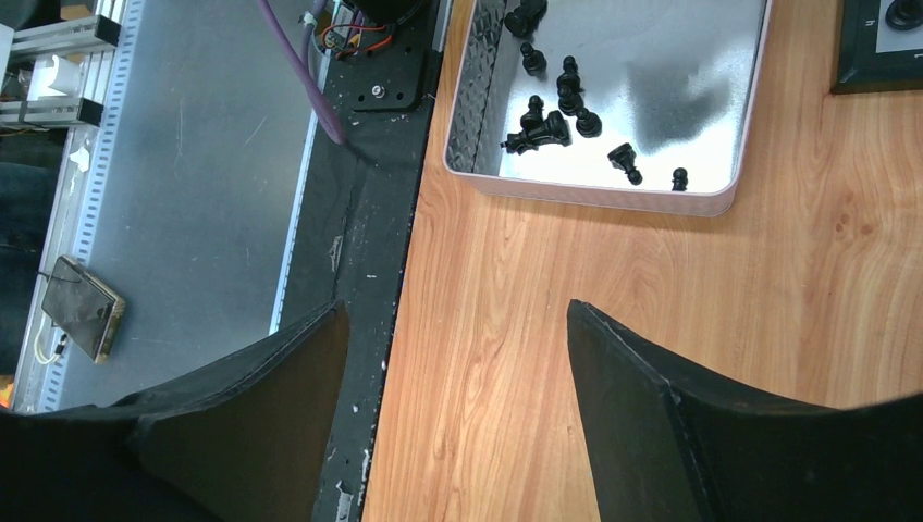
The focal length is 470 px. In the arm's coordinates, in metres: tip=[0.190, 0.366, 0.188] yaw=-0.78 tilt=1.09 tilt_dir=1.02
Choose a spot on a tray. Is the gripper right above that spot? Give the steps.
Tray: at (667, 53)
Going straight down, the gripper lands at: (560, 325)
Error right in the picture ~ 0.078 m
Error up in the picture ~ 0.170 m
Picture right, in the arm's axes = (cos(yaw), sin(yaw)) = (cos(-0.78), sin(-0.78)) = (0.711, -0.703)
Picture up, in the arm's axes = (-sin(yaw), cos(yaw)) = (0.703, 0.711)
Move = error right * picture right + error up * picture up = 0.078 * (0.711, -0.703) + 0.170 * (0.703, 0.711) = (0.175, 0.066) m
Goal = tip + move = (0.190, 0.366) + (0.175, 0.066) = (0.365, 0.432) m
Distance to move = sqrt(0.175**2 + 0.066**2) = 0.187 m
Lined up (within 0.02 m)? 0.187 >= 0.02, so no
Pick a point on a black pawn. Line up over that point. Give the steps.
Black pawn: at (533, 57)
Going straight down, the gripper lands at: (560, 325)
Error right in the picture ~ -0.007 m
Error up in the picture ~ 0.188 m
Picture right, in the arm's axes = (cos(yaw), sin(yaw)) = (cos(-0.78), sin(-0.78)) = (0.711, -0.703)
Picture up, in the arm's axes = (-sin(yaw), cos(yaw)) = (0.703, 0.711)
Move = error right * picture right + error up * picture up = -0.007 * (0.711, -0.703) + 0.188 * (0.703, 0.711) = (0.127, 0.139) m
Goal = tip + move = (0.190, 0.366) + (0.127, 0.139) = (0.317, 0.505) m
Distance to move = sqrt(0.127**2 + 0.139**2) = 0.188 m
Lined up already (within 0.02 m)? 0.188 >= 0.02, so no
